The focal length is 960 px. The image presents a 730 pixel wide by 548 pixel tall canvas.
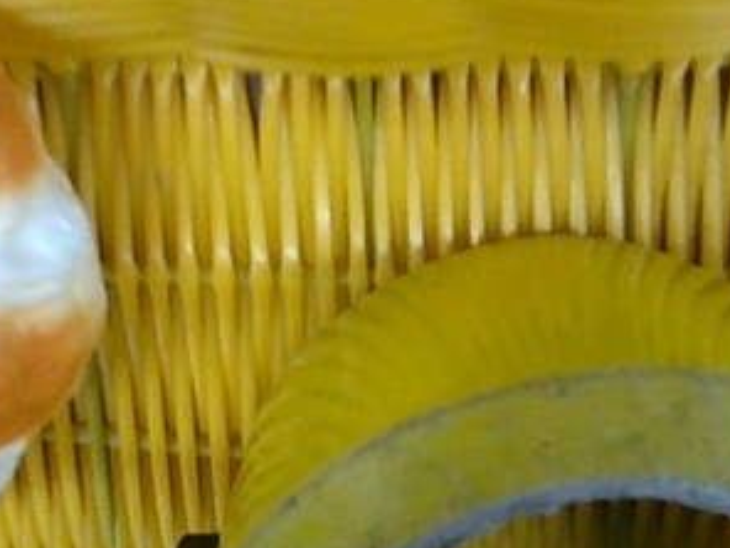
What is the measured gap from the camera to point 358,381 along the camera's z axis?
130 millimetres

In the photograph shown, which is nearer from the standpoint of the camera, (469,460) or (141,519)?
(469,460)

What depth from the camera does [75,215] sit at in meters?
0.127

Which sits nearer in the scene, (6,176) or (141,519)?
(6,176)

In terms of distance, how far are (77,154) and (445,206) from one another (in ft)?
0.195

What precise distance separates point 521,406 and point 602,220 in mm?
54

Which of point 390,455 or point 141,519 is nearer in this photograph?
point 390,455

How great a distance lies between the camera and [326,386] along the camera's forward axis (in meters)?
0.136

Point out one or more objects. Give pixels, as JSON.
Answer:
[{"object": "tape", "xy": [627, 504]}]

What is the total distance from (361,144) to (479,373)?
0.166ft

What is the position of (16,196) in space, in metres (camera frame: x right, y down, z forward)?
(-0.043, -0.010, 0.117)

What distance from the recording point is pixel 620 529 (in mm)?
174

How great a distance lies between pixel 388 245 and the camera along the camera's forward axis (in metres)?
0.155

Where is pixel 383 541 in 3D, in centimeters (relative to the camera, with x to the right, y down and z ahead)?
(0.2, 3.3, 11.6)

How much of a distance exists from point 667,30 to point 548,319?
0.044 metres

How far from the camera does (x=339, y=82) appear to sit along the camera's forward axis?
0.149 m

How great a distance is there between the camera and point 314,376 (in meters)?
0.142

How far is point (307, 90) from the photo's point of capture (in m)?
0.150
